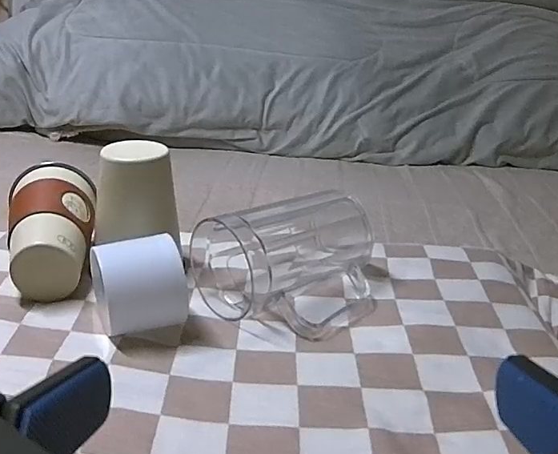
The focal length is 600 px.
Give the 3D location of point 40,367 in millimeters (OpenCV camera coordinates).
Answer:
(-154, 91, 356)

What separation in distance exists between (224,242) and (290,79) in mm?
717

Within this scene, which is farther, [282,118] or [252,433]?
[282,118]

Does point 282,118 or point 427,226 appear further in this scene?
point 282,118

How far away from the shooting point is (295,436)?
318 mm

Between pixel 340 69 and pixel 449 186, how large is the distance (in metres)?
0.315

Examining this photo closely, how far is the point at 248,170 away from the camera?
1.012 metres

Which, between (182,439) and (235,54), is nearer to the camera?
(182,439)

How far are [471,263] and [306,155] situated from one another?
1.968ft

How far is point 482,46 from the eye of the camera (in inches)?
46.36

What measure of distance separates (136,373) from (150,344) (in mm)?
34

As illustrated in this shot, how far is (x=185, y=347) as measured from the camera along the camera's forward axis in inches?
15.49

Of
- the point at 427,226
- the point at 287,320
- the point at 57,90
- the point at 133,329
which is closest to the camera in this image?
the point at 133,329

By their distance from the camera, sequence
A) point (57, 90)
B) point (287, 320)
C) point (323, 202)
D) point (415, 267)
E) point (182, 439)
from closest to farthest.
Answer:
point (182, 439) < point (287, 320) < point (323, 202) < point (415, 267) < point (57, 90)

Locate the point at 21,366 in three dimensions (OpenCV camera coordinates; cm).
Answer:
(-16.8, 9.1, 35.5)

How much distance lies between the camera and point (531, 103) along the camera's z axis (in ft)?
3.617

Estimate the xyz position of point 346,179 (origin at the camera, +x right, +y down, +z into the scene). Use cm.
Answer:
(11.2, -7.8, 98.7)

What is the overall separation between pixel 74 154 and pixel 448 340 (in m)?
0.788

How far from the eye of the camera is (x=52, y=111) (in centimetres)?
105.1

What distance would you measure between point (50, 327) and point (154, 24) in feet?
2.823

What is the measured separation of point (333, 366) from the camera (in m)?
0.381

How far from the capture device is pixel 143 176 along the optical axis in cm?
44.3

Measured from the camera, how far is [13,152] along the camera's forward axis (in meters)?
0.974
